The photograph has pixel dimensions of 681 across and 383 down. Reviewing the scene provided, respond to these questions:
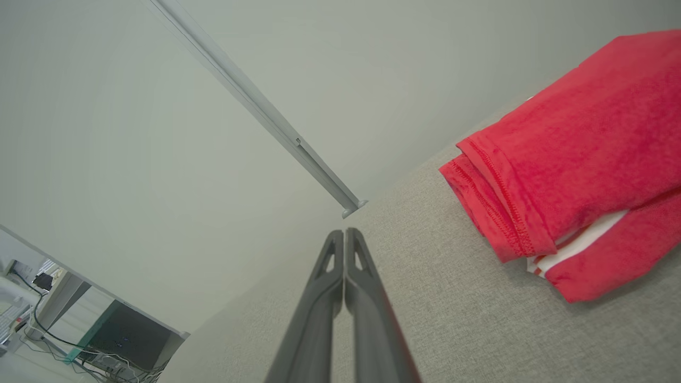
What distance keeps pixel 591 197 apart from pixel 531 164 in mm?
49

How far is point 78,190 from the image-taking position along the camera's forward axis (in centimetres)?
83.7

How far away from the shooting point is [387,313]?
2.67 inches

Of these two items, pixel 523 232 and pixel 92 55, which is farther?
pixel 92 55

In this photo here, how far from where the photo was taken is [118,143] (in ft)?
2.483

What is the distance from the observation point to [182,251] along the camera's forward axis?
94.8 cm

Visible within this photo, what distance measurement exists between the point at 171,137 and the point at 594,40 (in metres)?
1.097

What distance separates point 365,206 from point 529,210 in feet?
1.018

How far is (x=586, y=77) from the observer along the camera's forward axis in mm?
195

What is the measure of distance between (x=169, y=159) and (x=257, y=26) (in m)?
0.455

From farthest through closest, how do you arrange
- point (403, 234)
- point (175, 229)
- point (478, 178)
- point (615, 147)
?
point (175, 229) → point (403, 234) → point (478, 178) → point (615, 147)

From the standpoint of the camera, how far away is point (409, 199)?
380 millimetres

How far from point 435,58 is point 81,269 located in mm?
1447

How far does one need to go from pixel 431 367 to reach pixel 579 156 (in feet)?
0.595

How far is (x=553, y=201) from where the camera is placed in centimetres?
17.1

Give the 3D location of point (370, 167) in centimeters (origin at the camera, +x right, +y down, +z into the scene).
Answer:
(9.1, -12.7, 75.2)

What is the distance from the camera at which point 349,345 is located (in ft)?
0.834

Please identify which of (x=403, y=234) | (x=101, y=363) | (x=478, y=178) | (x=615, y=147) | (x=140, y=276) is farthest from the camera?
(x=101, y=363)

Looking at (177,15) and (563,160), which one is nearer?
(563,160)

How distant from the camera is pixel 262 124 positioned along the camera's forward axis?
2.357 feet

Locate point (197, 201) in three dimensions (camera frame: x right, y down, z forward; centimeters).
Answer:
(-45.5, -3.0, 84.4)

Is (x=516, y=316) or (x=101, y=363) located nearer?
(x=516, y=316)

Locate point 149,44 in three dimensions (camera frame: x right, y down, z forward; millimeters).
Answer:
(-464, -409, 629)
